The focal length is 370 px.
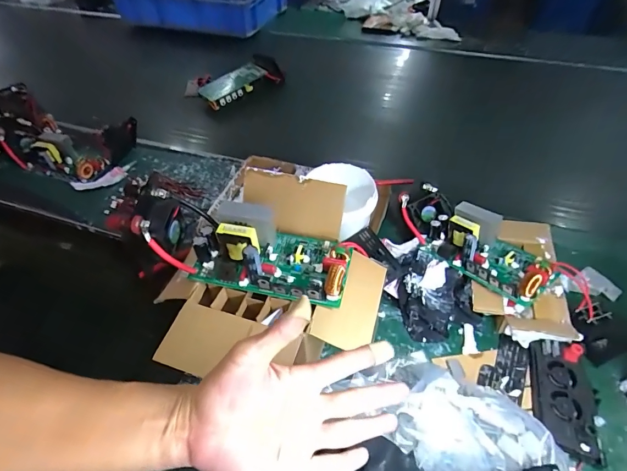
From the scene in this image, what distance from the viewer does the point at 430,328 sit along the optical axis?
532 mm

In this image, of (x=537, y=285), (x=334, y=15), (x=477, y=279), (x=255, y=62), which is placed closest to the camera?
(x=537, y=285)

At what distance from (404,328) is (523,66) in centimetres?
106.7

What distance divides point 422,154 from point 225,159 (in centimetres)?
88.7

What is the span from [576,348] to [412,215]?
29.7cm

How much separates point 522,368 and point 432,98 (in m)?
1.13

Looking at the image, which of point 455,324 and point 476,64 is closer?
point 455,324

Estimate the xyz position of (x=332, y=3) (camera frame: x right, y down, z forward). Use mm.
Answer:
(87, -1073, 1707)

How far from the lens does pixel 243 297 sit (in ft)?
1.51

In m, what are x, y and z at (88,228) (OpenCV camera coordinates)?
(-0.456, -0.015, 0.746)

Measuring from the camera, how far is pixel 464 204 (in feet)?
1.96

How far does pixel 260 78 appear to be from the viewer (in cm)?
112.0

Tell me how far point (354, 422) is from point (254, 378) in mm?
92

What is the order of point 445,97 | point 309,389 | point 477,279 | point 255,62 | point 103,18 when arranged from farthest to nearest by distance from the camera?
point 103,18
point 445,97
point 255,62
point 477,279
point 309,389

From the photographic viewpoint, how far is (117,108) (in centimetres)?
201.5

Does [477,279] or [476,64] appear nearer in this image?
[477,279]

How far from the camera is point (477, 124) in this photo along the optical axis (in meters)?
1.40

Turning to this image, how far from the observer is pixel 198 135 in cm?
183.5

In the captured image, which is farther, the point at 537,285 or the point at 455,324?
the point at 455,324

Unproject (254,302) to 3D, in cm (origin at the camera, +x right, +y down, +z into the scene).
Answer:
(-7.1, 8.1, 44.2)

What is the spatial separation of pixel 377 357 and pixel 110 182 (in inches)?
29.58

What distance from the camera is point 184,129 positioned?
1.87 metres

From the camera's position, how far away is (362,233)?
0.61 metres
